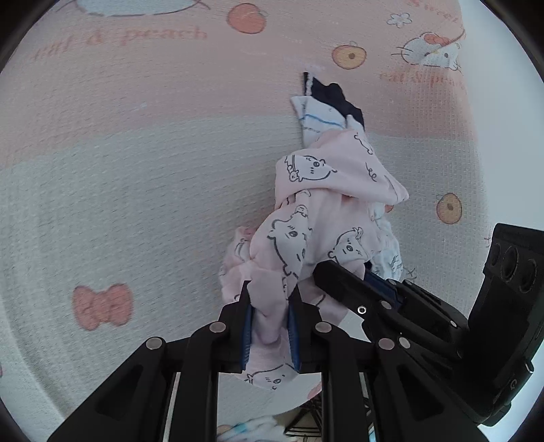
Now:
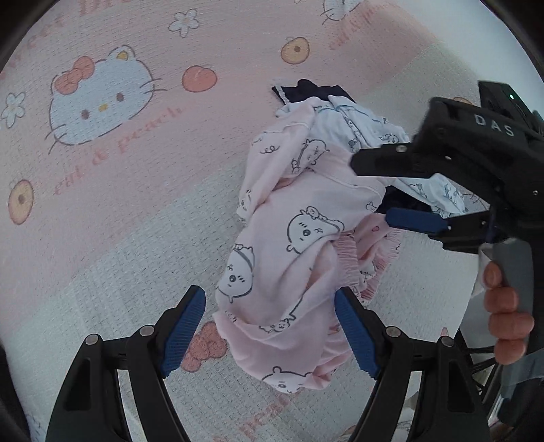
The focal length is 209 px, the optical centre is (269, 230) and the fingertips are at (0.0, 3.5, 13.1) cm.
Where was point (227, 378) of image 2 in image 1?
[122, 348]
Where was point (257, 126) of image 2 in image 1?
[267, 99]
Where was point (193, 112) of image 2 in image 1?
[218, 46]
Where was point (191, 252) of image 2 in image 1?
[129, 198]
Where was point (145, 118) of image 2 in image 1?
[169, 22]
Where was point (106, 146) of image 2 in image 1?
[112, 29]
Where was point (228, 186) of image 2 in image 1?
[204, 143]
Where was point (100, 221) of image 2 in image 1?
[54, 113]
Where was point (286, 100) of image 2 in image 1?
[309, 92]
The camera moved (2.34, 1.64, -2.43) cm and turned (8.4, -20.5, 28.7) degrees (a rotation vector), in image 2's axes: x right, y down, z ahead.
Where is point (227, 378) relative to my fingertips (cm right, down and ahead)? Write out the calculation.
In image 1: (122, 348)
Lens distortion: too large to triangulate
Depth by eye ~ 14.0 cm
Right of the camera ~ -3.5 cm
Down from the camera ~ 12.3 cm
Offset = (right, down, depth) - fingertips = (-3.5, 12.3, 14.0) - (0.0, 3.5, 13.1) = (-3.5, 8.8, 0.9) cm
Between the fingers? no
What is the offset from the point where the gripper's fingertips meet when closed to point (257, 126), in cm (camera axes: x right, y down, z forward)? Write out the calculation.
In image 1: (267, 99)
Lens distortion: too large to triangulate
Depth by eye ~ 24.0 cm
Right of the camera ~ -1.5 cm
Down from the camera ~ -13.0 cm
Offset = (right, down, depth) - fingertips = (-1.5, -13.0, 24.0) - (0.0, 3.5, 13.1) = (-1.5, -16.5, 10.9) cm
Between the fingers? no
